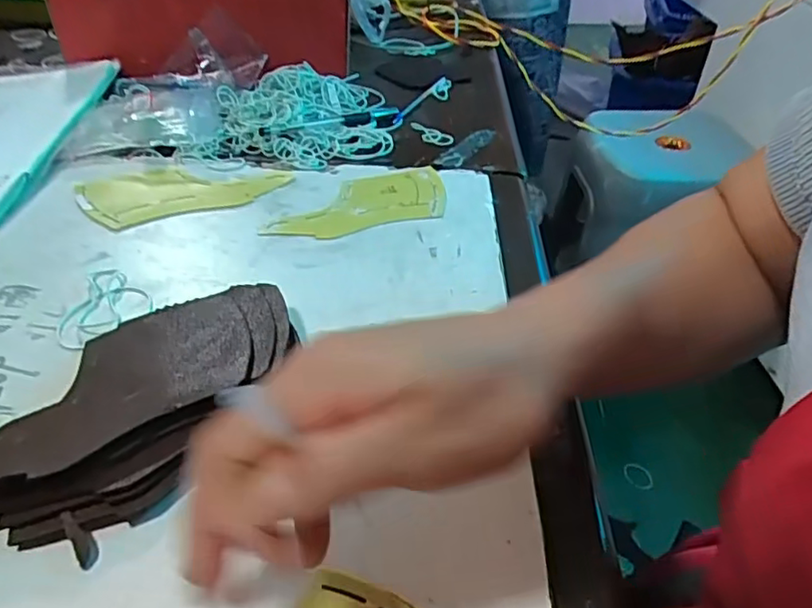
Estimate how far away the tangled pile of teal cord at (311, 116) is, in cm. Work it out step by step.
Opposite edges: (218, 102), (389, 130)
Physical span ≈ 15.8 cm
Span in the image = √((389 - 218)² + (130 - 102)²) = 173 px
Focal length ≈ 620 px
Distance from the camera = focal length × physical span / span in the image = 620 × 15.8 / 173 = 56.6 cm
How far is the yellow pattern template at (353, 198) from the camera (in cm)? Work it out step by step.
Opposite edges: (259, 233), (445, 194)
Physical span ≈ 14.5 cm
Span in the image = √((445 - 259)² + (233 - 194)²) = 190 px
Distance from the camera = focal length × physical span / span in the image = 620 × 14.5 / 190 = 47.3 cm
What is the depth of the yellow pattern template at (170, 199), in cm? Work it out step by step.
Opposite edges: (82, 210), (290, 173)
Physical span ≈ 16.5 cm
Span in the image = √((290 - 82)² + (210 - 173)²) = 211 px
Distance from the camera = focal length × physical span / span in the image = 620 × 16.5 / 211 = 48.5 cm
